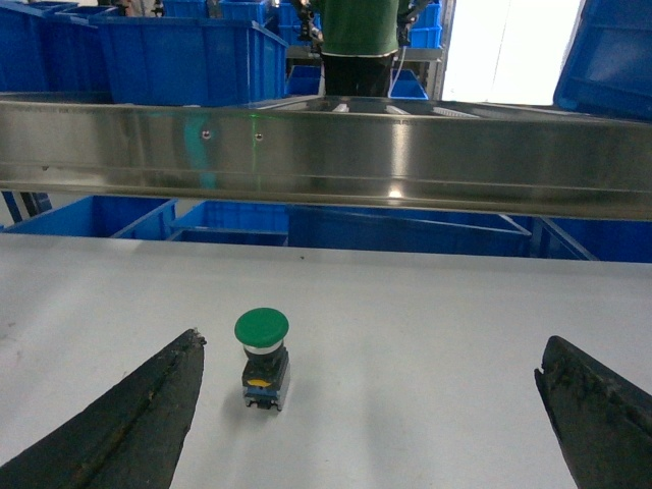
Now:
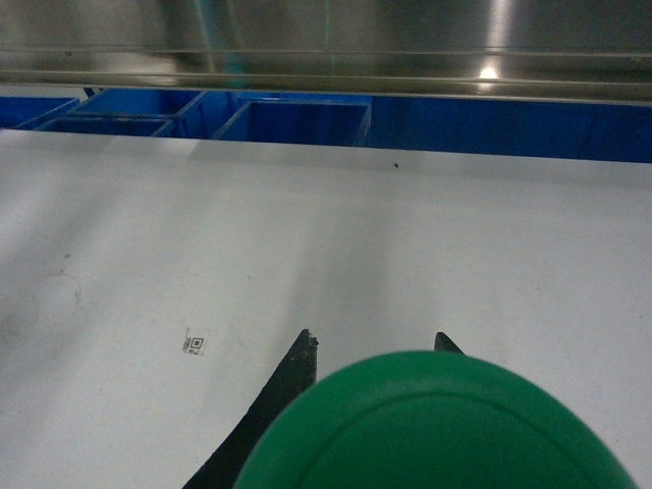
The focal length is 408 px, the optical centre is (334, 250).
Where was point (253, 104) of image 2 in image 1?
[184, 231]
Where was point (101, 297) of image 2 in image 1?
[44, 353]
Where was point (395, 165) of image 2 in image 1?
[301, 257]
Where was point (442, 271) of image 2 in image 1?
[334, 324]
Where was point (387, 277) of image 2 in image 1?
[292, 329]
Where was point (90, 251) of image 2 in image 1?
[35, 320]
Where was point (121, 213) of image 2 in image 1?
[68, 292]
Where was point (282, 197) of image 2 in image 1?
[211, 278]
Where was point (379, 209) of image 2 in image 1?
[288, 285]
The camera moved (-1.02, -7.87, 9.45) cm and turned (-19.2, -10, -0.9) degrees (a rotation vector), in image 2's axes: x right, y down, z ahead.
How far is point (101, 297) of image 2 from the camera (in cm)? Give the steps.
Match in image 1: (44, 353)
Lens distortion: small
Corrected for the turn = (44, 353) rotated by (19.2, 10, 0.9) degrees = (145, 207)
Disparity in y = 207 − 297 = -90 px
Pixels from centre = 207 − 250 = -43 px
Depth = (focal length × move down − pixels from centre × move ahead) / disparity = (408 × (-7.87) − (-43) × 9.45) / (-90) = (-3210.96 − (-406.35)) / (-90) = -2804.61 / (-90) = 31.2 cm
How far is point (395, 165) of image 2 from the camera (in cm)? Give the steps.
Match in image 1: (301, 257)
Lens distortion: small
Corrected for the turn = (301, 257) rotated by (19.2, 10, 0.9) degrees = (374, 115)
Disparity in y = 115 − 165 = -50 px
Pixels from centre = 115 − 250 = -135 px
Depth = (focal length × move down − pixels from centre × move ahead) / disparity = (408 × (-7.87) − (-135) × 9.45) / (-50) = (-3210.96 − (-1275.75)) / (-50) = -1935.21 / (-50) = 38.7 cm
